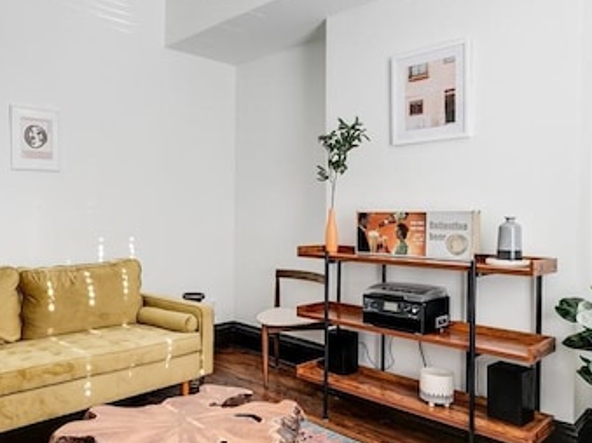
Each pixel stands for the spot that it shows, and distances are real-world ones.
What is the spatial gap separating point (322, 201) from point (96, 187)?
5.28 ft

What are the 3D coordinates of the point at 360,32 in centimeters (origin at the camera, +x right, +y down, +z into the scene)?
(37, -116, 326)

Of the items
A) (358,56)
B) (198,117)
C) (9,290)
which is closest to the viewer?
(9,290)

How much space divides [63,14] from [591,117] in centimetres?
308

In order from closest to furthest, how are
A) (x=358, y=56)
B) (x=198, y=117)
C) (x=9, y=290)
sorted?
(x=9, y=290)
(x=358, y=56)
(x=198, y=117)

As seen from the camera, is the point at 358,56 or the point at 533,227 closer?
the point at 533,227

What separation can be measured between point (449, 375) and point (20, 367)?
81.0 inches

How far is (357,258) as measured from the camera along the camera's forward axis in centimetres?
287

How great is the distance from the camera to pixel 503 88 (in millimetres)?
2754

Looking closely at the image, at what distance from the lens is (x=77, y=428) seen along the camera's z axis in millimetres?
1571

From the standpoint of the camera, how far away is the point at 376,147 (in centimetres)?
321

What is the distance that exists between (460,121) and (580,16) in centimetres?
66

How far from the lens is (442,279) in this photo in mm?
2989

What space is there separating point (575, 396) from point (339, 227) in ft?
4.92

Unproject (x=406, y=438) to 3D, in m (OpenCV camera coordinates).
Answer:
(0.54, 1.10, 2.74)

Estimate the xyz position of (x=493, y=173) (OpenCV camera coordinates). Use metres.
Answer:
(0.96, -0.24, 2.79)

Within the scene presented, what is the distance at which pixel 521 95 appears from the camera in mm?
2698

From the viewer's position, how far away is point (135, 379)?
2670mm

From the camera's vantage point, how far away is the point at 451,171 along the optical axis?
294cm

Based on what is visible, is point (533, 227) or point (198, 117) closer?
point (533, 227)

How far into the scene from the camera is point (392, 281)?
3184 mm

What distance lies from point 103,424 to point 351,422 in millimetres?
1648

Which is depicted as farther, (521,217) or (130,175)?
(130,175)
